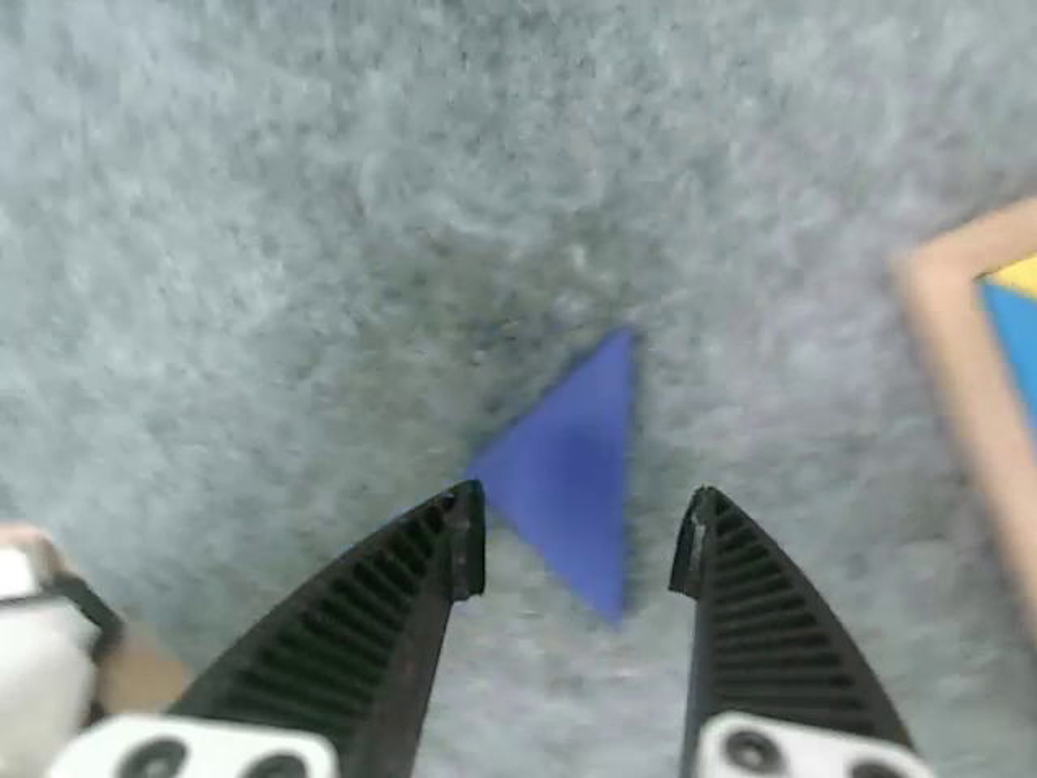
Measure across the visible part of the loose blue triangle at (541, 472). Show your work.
Physical span ≈ 3.6 cm
Edge pixels: (469, 470), (622, 475)
Apparent span = √((622 − 469)² + (475 − 470)²) = 153 px
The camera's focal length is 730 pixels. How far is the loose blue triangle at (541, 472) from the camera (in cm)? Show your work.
Distance = focal length × physical span / apparent span = 730 × 3.6 / 153 = 17.2 cm
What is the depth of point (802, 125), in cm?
17.0
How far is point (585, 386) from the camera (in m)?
0.169
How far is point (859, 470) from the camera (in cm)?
16.9
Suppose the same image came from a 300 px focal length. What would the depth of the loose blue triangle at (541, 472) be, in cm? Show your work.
Distance = focal length × physical span / apparent span = 300 × 3.6 / 153 = 7.1 cm
